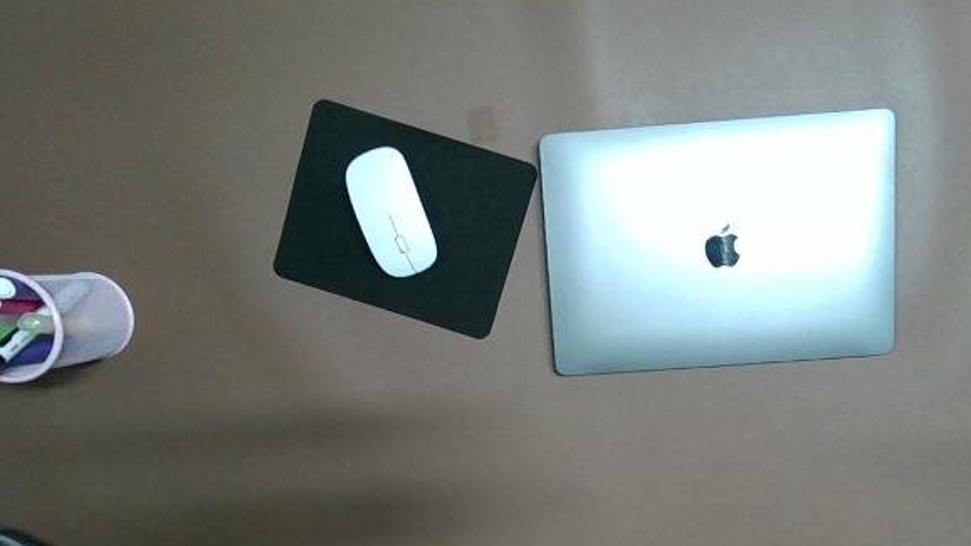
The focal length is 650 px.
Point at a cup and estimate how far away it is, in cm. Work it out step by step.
Location: (91, 311)
Endpoints: (67, 274), (67, 365)
Size in the image = 365 − 274 = 91 px
Actual size ≈ 8.2 cm
Distance from the camera = focal length × actual size ÷ size in the image = 650 × 8.2 ÷ 91 = 58.6 cm
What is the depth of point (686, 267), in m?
0.57
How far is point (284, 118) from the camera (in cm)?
57.7
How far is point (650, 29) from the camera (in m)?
0.55
